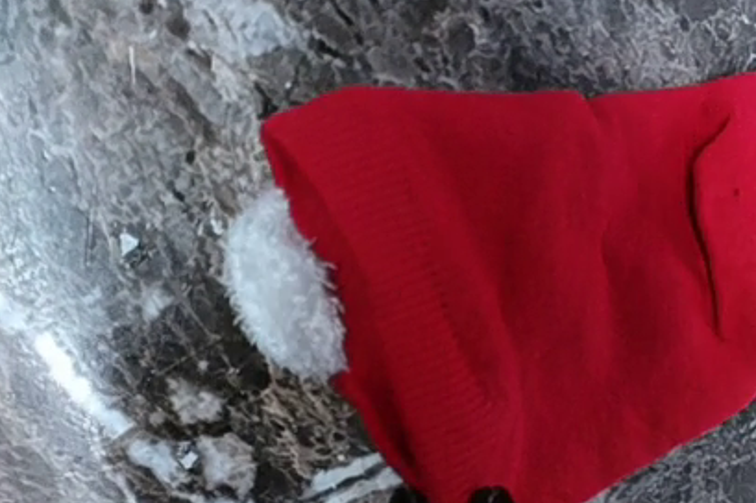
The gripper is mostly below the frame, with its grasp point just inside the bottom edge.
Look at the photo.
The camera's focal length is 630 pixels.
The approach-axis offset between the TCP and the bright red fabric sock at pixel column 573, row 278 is 46 millimetres.
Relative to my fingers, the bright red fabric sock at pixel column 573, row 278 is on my right.
